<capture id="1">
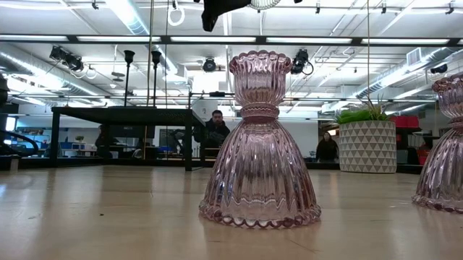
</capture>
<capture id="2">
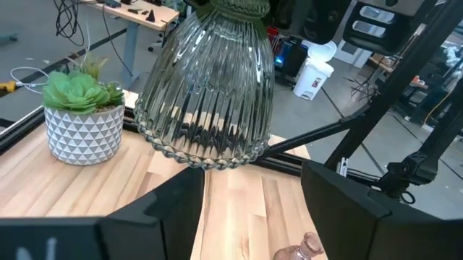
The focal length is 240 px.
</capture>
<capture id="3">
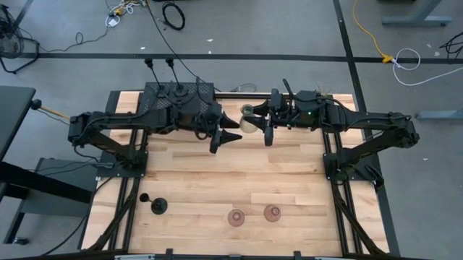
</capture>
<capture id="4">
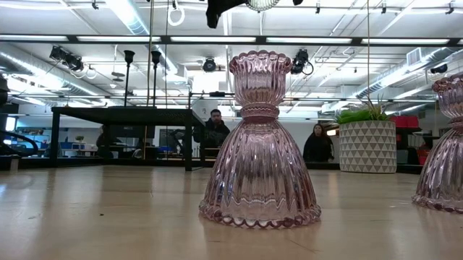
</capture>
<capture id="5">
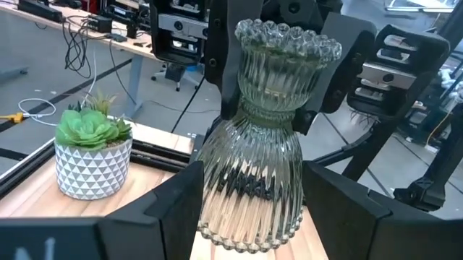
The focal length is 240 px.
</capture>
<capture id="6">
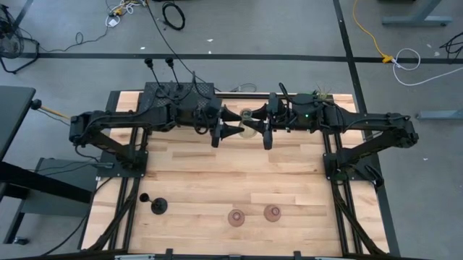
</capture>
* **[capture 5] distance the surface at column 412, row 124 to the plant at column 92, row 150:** 5.6 m
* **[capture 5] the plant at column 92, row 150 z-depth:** 0.4 m
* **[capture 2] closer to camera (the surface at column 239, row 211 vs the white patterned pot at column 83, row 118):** The white patterned pot at column 83, row 118
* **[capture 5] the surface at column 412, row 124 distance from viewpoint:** 4.6 m
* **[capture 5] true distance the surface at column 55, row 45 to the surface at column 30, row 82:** 1.3 m
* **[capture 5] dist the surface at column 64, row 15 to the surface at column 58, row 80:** 1.1 m
